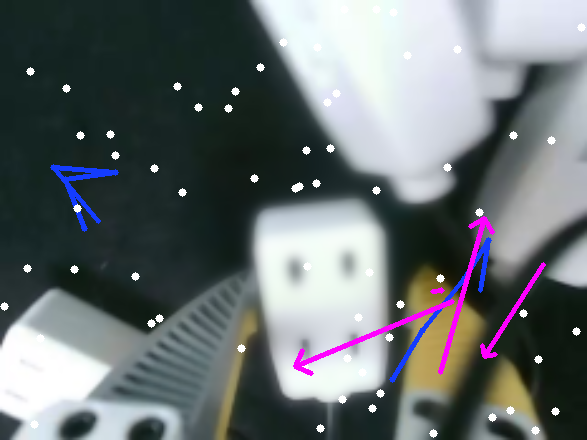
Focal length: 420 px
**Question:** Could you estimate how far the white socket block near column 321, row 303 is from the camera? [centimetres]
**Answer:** 11 centimeters.

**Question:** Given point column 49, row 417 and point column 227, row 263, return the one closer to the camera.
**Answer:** Point column 49, row 417.

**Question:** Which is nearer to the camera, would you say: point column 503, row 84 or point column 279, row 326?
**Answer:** Point column 503, row 84.

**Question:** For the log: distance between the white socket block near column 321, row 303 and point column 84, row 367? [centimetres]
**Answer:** 8 centimeters.

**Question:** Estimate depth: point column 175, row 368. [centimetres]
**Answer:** 9 centimeters.

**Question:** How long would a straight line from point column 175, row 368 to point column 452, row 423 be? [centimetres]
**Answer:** 5 centimeters.

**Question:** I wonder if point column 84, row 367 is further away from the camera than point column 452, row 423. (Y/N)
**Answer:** Y.

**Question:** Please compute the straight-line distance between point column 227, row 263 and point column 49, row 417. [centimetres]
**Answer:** 8 centimeters.

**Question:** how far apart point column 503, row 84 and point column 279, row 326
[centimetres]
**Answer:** 8 centimeters.

